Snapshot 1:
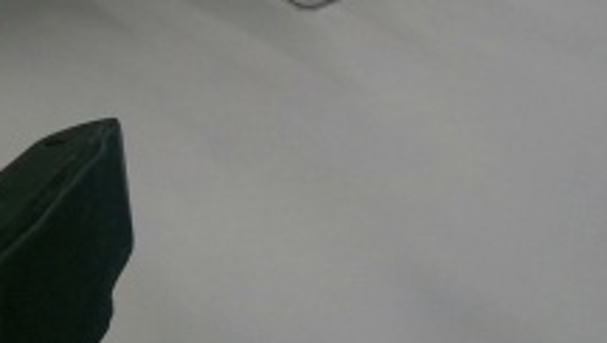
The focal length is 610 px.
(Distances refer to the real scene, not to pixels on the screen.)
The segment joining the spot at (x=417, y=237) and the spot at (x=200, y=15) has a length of 6.2 inches.
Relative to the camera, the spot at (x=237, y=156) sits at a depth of 8.7 inches.
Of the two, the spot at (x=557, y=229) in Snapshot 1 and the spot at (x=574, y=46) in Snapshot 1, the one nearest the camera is the spot at (x=557, y=229) in Snapshot 1.
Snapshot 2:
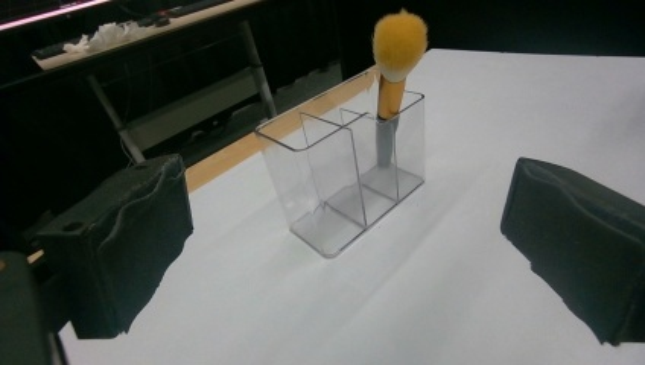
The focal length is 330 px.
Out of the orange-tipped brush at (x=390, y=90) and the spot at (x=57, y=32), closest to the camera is the orange-tipped brush at (x=390, y=90).
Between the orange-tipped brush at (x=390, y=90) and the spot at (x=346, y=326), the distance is 6.2 inches.
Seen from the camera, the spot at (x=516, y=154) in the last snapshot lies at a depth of 12.5 inches.
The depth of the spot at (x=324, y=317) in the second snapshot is 8.6 inches.
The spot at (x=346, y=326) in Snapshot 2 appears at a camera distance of 8.3 inches.
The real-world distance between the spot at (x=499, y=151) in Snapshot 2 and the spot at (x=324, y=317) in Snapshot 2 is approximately 9.5 inches.
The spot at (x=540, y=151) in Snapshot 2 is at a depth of 12.4 inches.
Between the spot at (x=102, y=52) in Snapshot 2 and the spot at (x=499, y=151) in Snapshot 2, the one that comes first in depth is the spot at (x=499, y=151) in Snapshot 2.
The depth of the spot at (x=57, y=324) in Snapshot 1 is 2.9 inches.
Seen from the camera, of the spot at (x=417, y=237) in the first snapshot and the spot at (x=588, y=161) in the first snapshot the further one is the spot at (x=588, y=161) in the first snapshot.
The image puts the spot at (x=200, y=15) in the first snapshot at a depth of 11.5 inches.
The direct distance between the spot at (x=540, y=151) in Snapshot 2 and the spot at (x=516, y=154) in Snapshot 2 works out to 0.9 inches.
